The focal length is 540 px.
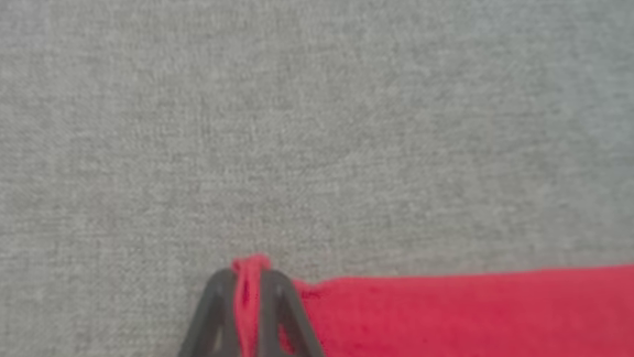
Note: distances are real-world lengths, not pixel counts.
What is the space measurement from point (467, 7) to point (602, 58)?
0.032 m

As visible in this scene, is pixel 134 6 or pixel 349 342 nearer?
pixel 349 342

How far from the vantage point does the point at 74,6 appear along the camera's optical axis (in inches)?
5.05

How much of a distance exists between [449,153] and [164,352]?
2.61 inches

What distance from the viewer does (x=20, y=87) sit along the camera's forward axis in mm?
113

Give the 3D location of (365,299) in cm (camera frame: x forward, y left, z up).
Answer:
(9.1, -0.8, -2.0)

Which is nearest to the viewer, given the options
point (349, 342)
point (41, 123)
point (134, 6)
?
point (349, 342)

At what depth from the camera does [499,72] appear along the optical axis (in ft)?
0.409

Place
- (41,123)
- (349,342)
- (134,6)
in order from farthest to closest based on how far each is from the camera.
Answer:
(134,6)
(41,123)
(349,342)

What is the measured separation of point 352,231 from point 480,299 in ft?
0.080

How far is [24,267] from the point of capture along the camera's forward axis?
0.301 ft

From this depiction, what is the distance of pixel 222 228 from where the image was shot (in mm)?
99

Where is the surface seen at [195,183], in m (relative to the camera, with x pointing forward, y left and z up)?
(0.104, 0.023, -0.001)

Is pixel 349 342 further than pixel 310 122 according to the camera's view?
No

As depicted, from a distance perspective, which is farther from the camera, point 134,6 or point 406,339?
point 134,6

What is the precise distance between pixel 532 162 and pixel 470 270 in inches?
1.11

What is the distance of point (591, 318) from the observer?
9.2 cm

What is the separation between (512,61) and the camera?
127mm

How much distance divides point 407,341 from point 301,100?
2.12 inches

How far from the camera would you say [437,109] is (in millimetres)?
118

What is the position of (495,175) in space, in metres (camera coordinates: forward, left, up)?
(0.110, -0.034, 0.000)

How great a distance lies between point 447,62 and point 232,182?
0.184ft

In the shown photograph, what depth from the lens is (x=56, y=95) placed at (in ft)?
0.370
